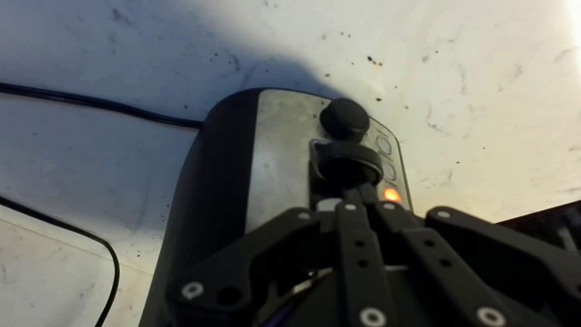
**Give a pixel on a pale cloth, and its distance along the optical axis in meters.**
I can't spot any pale cloth.

**What depth would a depth sensor at the camera report for the point at (128, 84) (meters)?**
0.227 m or so.

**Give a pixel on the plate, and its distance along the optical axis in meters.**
This image doesn't seem to have a plate in it.

**The round dial is how far from the camera (meters)?**
I'd say 0.186 m.

